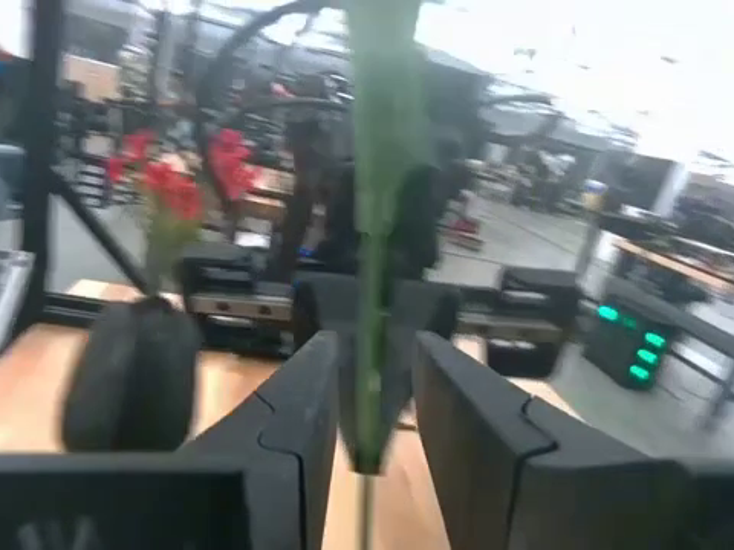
[INFO] the spot at pixel column 675, row 188 distance from lens: 4.2 meters
[INFO] real distance the spot at pixel column 675, row 188 to the spot at pixel column 445, row 492: 4.8 meters
[INFO] the spot at pixel column 707, row 410 distance from lens: 3.2 meters
